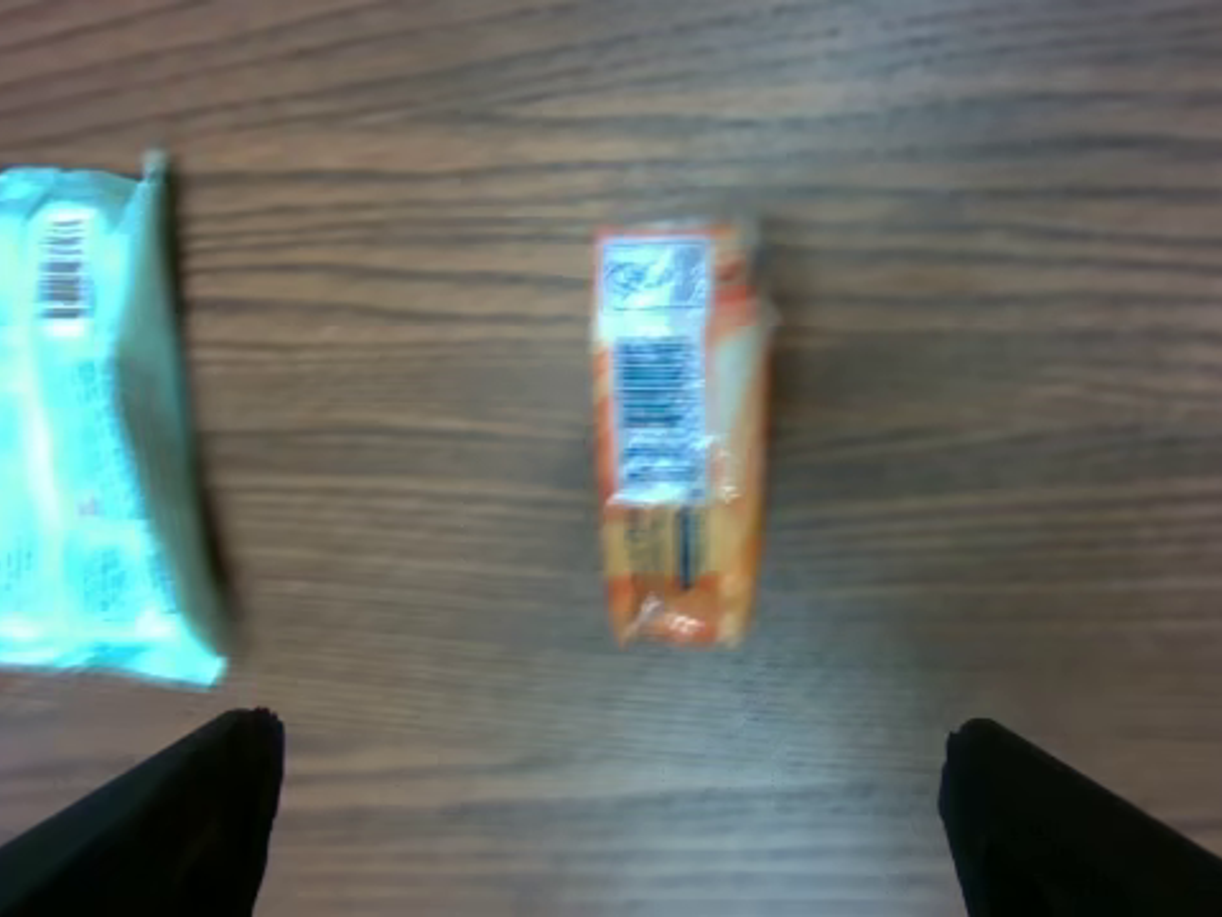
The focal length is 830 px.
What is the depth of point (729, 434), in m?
0.137
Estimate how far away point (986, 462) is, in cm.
17.9
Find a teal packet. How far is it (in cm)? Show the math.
Position in the image: (26, 355)
Edge pixels: (7, 172), (71, 667)
Size in the image = sqrt((71 - 7)**2 + (667 - 172)**2) = 499 px
True size ~ 12.7 cm
Depth = focal length * true size / size in the image = 830 * 12.7 / 499 = 21.1 cm
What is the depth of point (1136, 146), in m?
0.159
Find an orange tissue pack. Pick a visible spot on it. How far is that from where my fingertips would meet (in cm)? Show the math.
Where the fingertips would meet: pixel (615, 758), depth ~ 9.5 cm
Orange tissue pack: pixel (683, 327), depth ~ 13.2 cm
Ahead = object depth - fingertip depth = 13.2 - 9.5 = 3.7 cm
Right of the fingertips ~ 1.1 cm
Down from the fingertips ~ -5.5 cm
Straight-line distance = sqrt(ahead**2 + right**2 + down**2) = sqrt(3.7**2 + 1.1**2 + (-5.5)**2) = 6.7 cm
